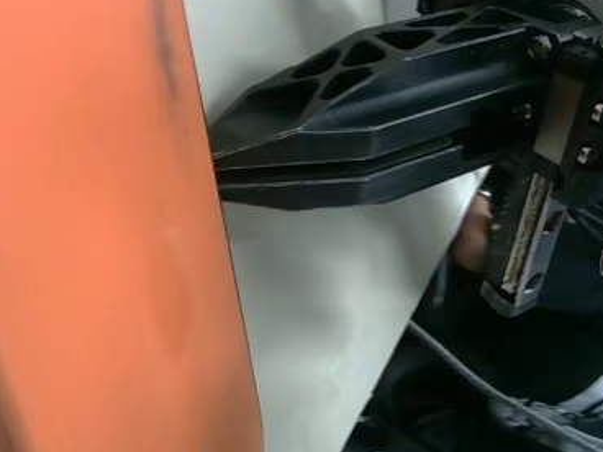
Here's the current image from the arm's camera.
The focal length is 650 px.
(1) Depth to pixel (490, 7), please. Answer in a sentence.
Solution: Pixel (490, 7) sits 13 centimetres from the camera.
(2) what depth is pixel (476, 110) at
Answer in a sentence.
Solution: Pixel (476, 110) has a depth from the camera of 13 centimetres.
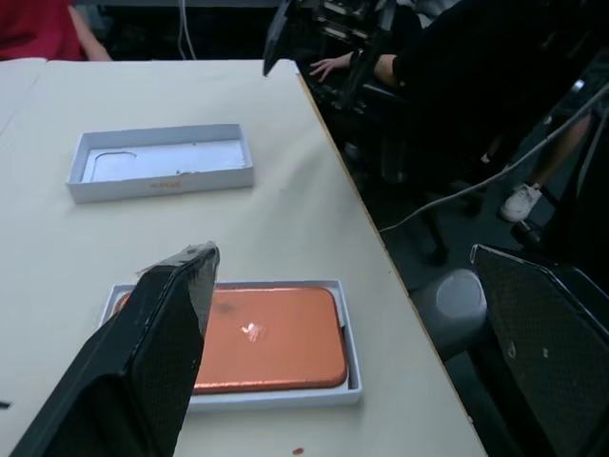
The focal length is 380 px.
(3) Depth to pixel (523, 257), please. Answer in a sentence.
Solution: Pixel (523, 257) sits 8 centimetres from the camera.
(4) what depth is pixel (197, 269) at
Answer in a sentence.
Solution: Pixel (197, 269) has a depth from the camera of 8 centimetres.
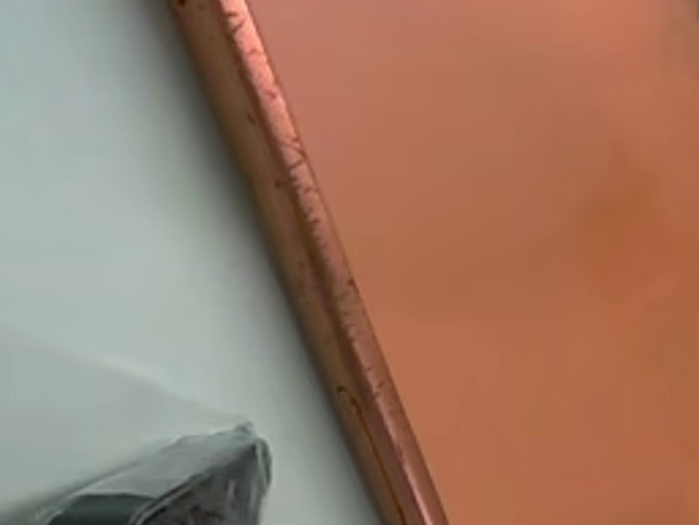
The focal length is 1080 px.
(5) Depth to pixel (99, 523), please. Answer in a sentence.
Solution: Pixel (99, 523) sits 7 centimetres from the camera.
(6) what depth is pixel (61, 474) at
Answer in a sentence.
Solution: Pixel (61, 474) has a depth from the camera of 10 centimetres.
